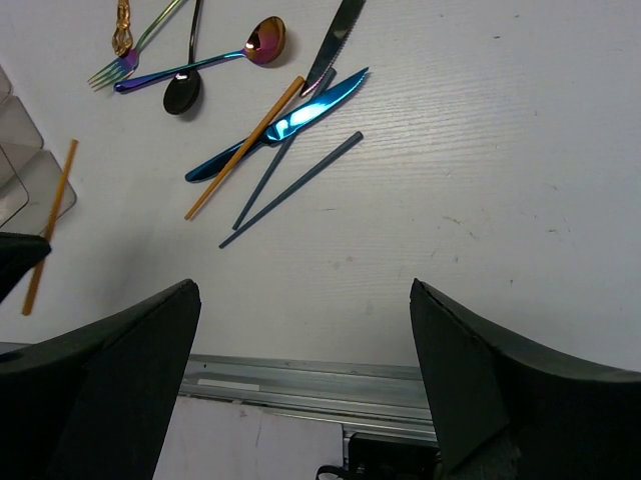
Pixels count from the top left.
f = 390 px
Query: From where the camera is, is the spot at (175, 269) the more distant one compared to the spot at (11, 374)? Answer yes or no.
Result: Yes
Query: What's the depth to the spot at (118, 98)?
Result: 43.6 centimeters
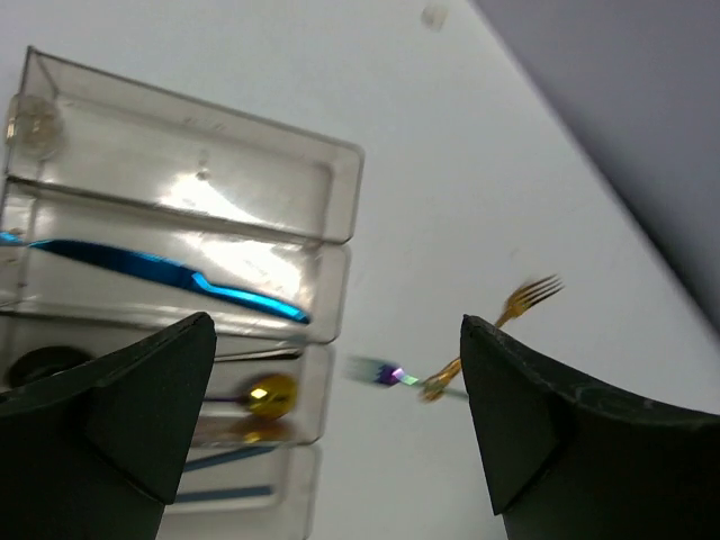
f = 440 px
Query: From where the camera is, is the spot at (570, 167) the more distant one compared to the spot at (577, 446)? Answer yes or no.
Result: Yes
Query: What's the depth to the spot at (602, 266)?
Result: 56.4 centimeters
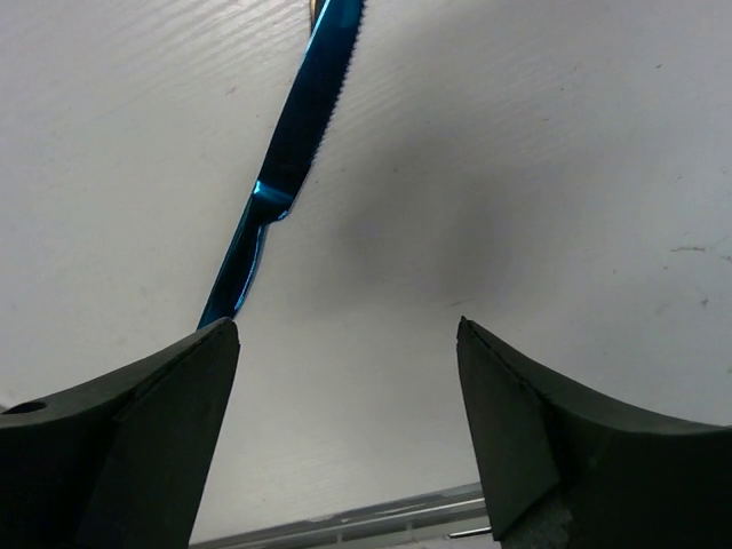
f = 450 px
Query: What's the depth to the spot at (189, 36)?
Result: 17.8 centimeters
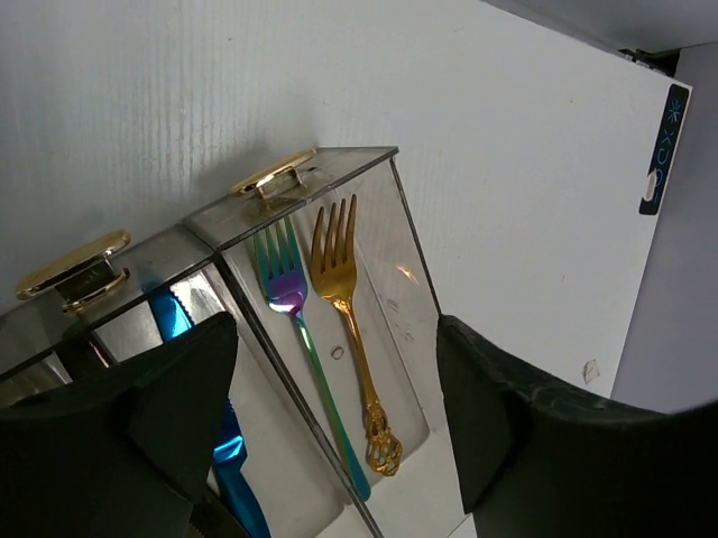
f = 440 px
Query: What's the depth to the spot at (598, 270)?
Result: 38.3 centimeters
